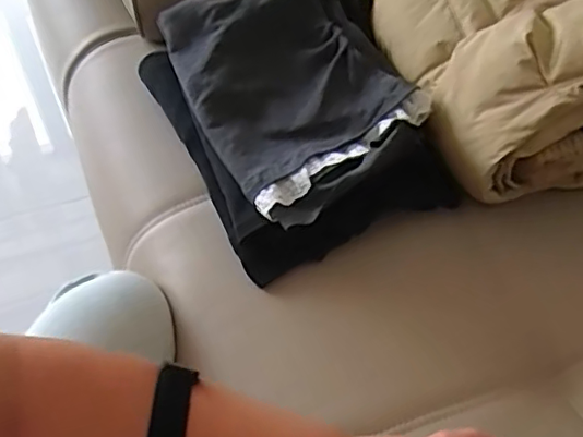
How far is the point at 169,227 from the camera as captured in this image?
602 millimetres

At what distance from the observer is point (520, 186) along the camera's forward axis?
2.028 feet

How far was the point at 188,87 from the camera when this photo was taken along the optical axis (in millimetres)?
605

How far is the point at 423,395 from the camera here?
0.509 metres

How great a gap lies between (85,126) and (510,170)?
1.623 ft

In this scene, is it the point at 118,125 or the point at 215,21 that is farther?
the point at 118,125

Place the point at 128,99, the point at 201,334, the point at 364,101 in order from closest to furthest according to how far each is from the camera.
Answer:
the point at 201,334 → the point at 364,101 → the point at 128,99

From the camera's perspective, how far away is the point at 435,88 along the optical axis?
23.68 inches

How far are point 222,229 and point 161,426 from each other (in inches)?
10.47

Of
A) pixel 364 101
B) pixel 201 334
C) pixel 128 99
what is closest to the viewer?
pixel 201 334

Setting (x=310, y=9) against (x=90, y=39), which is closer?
(x=310, y=9)

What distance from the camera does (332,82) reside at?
60.2 centimetres

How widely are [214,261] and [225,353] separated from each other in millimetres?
87

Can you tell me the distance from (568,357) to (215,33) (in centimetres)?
43.5

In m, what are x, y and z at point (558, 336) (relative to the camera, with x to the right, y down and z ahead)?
(0.229, 0.102, 0.558)

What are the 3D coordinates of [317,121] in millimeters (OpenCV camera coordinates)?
(22, -88, 587)

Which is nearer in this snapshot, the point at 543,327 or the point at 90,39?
the point at 543,327

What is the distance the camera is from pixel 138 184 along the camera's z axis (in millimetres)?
764

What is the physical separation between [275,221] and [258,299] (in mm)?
67

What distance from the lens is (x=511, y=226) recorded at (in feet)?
1.950

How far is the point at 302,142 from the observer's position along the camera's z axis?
0.575m

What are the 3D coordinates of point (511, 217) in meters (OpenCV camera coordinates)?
(0.202, 0.000, 0.600)

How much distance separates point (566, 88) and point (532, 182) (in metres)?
0.098
